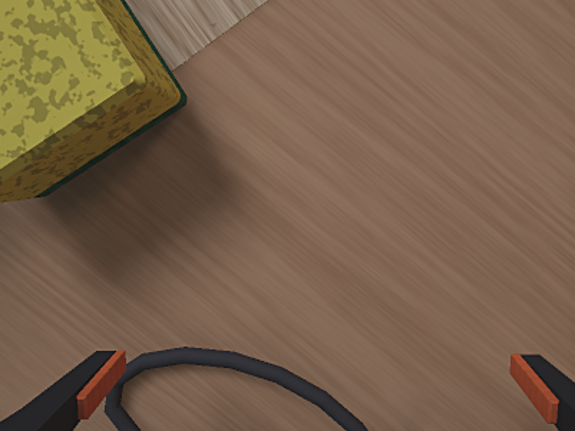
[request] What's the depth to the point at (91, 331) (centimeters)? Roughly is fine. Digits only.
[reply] 16
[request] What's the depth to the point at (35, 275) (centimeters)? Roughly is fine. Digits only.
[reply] 16
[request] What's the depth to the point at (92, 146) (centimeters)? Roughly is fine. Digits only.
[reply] 13
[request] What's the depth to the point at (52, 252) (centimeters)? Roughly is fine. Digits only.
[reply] 16
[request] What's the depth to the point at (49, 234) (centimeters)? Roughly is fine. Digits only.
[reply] 16
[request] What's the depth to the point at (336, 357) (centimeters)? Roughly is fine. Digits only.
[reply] 15
